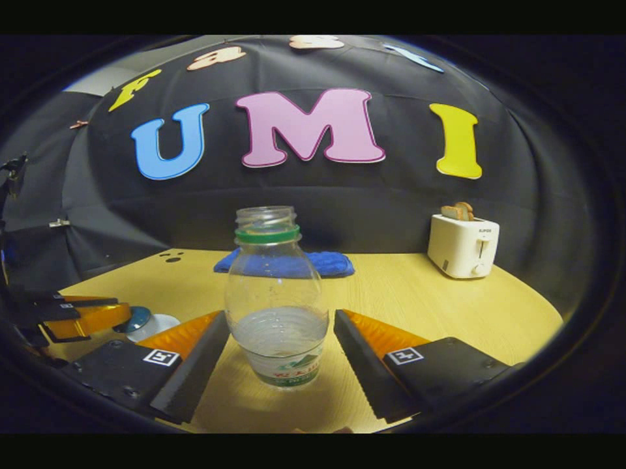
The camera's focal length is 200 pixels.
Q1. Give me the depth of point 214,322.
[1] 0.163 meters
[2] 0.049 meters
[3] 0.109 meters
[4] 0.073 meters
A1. [3] 0.109 meters

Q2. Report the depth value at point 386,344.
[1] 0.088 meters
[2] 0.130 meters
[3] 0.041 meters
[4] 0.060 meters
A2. [1] 0.088 meters

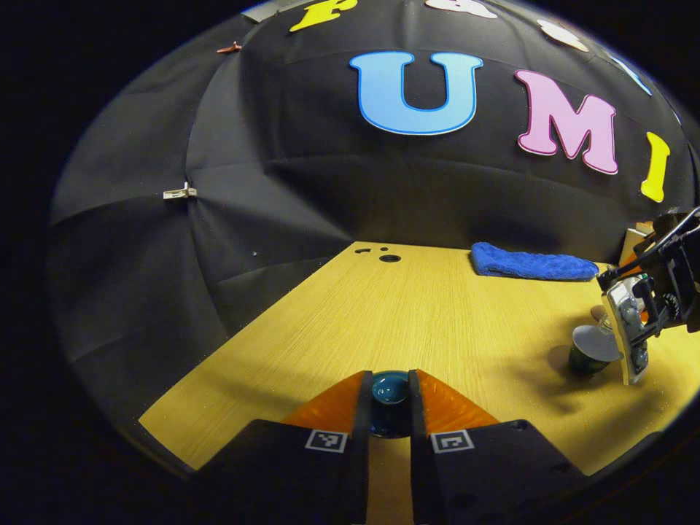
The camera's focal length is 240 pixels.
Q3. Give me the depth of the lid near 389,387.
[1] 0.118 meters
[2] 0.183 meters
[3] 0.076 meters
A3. [1] 0.118 meters

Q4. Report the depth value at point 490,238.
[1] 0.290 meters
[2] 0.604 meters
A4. [2] 0.604 meters

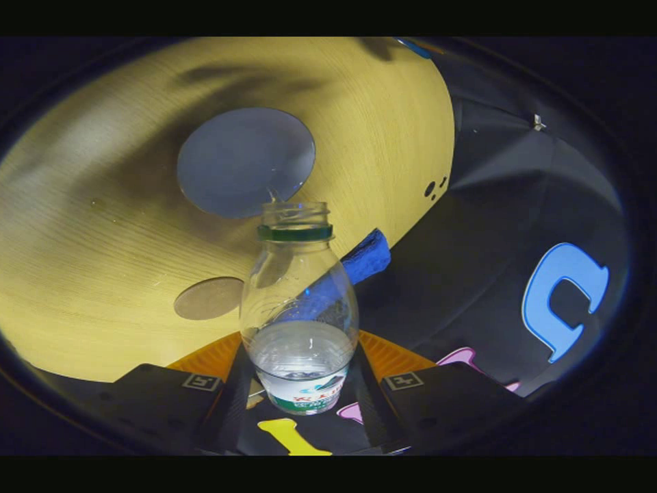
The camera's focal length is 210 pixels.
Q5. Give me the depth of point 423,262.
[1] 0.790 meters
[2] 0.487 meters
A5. [2] 0.487 meters

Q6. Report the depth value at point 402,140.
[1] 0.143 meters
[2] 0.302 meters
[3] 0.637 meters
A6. [2] 0.302 meters

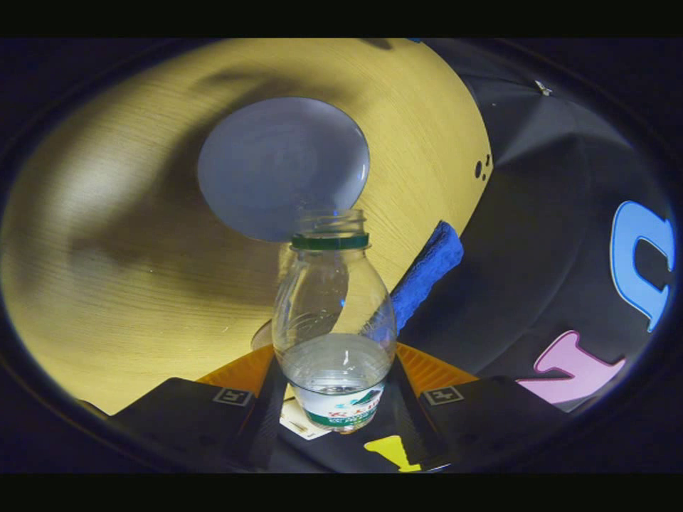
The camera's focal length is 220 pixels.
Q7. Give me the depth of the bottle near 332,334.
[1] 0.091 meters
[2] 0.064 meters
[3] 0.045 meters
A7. [1] 0.091 meters

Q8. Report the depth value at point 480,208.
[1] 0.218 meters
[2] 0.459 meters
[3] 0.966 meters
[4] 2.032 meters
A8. [2] 0.459 meters

